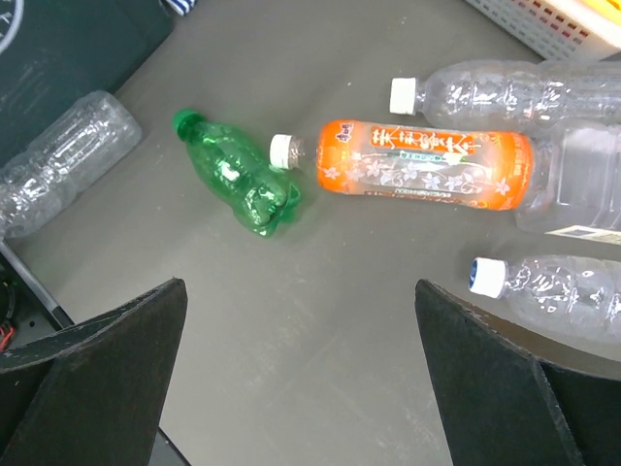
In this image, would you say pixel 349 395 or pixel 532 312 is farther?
pixel 349 395

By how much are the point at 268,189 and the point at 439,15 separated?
0.832 ft

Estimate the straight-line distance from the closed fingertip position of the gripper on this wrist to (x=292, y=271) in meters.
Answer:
0.22

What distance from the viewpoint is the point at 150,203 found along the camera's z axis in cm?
39.8

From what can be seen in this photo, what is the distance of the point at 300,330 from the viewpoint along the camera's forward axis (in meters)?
0.36

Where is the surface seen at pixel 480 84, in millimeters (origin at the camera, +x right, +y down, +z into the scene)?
(141, -125, 312)

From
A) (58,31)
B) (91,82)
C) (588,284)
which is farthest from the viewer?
(91,82)

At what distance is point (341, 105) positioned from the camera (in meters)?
0.38

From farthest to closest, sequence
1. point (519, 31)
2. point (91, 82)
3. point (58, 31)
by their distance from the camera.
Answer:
point (91, 82) > point (519, 31) > point (58, 31)

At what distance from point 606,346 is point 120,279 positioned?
460mm

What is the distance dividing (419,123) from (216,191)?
20.5 cm

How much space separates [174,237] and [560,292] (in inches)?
13.80

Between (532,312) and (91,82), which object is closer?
(532,312)

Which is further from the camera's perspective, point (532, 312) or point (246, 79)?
point (246, 79)

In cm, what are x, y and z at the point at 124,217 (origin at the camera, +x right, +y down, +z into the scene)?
(-19.7, -1.9, 40.1)

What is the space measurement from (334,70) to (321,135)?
0.360 feet

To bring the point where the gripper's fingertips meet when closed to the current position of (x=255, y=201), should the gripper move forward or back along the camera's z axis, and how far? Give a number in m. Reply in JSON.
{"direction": "forward", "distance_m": 0.176}

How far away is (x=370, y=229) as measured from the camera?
1.191 feet

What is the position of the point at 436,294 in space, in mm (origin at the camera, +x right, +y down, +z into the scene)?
(42, 19, 126)

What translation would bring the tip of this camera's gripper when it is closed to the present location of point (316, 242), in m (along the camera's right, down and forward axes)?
(0.010, -0.014, 0.220)

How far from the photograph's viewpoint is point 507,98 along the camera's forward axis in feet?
1.01

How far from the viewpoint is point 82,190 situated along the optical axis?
411 millimetres

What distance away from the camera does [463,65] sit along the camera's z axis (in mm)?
322

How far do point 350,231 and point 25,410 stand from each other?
0.32m

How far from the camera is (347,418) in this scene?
34.5cm

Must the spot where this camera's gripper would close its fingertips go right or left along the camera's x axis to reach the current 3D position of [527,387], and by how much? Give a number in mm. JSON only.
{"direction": "right", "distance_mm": 47}

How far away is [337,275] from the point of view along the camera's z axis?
0.36 metres
